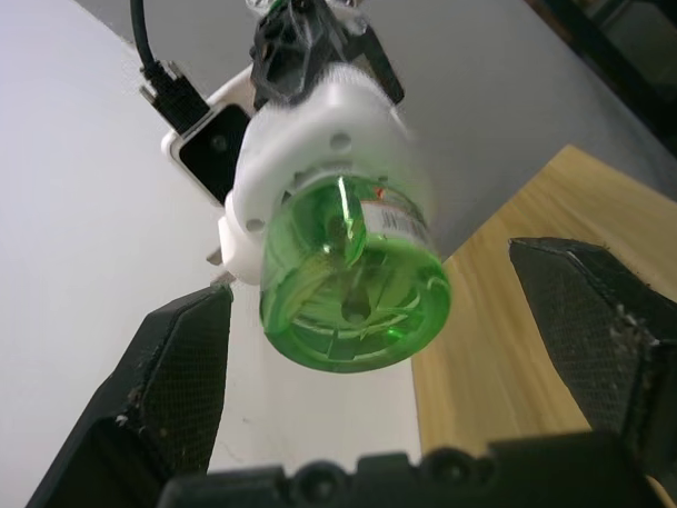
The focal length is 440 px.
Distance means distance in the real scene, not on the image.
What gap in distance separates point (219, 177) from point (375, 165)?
0.369ft

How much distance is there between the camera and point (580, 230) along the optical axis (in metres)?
0.437

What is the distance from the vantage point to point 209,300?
9.7 centimetres

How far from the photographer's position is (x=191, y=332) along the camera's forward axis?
0.270 feet

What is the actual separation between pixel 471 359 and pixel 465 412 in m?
0.059

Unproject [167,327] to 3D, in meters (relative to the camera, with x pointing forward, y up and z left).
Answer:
(0.077, -0.013, 0.030)

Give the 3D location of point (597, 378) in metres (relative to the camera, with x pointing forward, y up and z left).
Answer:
(0.073, -0.021, -0.043)

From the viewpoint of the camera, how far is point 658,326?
0.203 ft

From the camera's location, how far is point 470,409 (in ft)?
1.354

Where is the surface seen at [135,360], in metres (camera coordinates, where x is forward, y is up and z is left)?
(0.070, -0.017, 0.033)

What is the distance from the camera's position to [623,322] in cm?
6.5

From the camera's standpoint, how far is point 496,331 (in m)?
0.444

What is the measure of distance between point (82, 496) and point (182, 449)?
0.015m

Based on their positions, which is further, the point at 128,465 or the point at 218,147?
the point at 218,147

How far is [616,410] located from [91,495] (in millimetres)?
81

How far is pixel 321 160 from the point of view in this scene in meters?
0.115

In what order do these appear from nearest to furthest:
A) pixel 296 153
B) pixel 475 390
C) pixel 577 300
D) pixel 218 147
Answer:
pixel 577 300 → pixel 296 153 → pixel 218 147 → pixel 475 390

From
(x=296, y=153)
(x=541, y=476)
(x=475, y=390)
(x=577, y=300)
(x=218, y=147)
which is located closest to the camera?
(x=541, y=476)

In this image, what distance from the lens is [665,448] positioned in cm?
6.4

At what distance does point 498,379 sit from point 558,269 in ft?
1.174

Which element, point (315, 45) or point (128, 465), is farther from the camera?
point (315, 45)

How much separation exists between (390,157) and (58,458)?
94 mm
